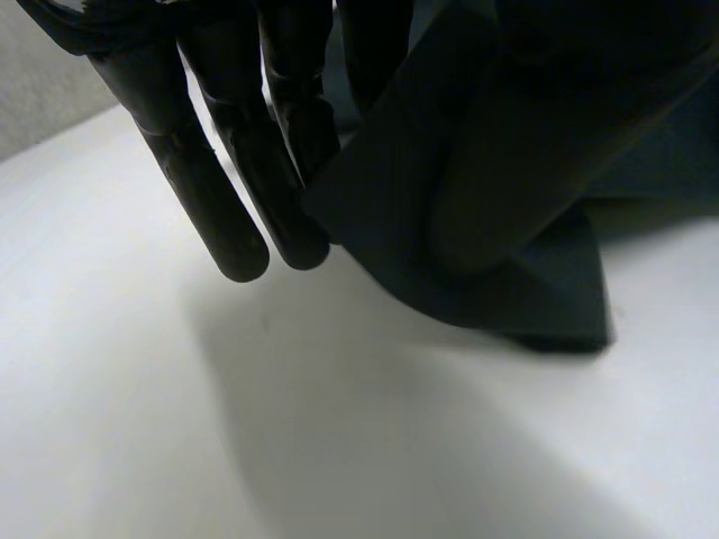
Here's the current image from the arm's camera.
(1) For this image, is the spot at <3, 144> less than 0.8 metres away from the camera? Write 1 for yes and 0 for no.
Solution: 1
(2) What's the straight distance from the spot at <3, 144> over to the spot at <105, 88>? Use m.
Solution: 0.128 metres
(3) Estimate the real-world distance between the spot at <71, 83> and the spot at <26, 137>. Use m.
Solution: 0.082 metres
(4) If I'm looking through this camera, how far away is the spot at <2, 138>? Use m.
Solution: 0.499 metres
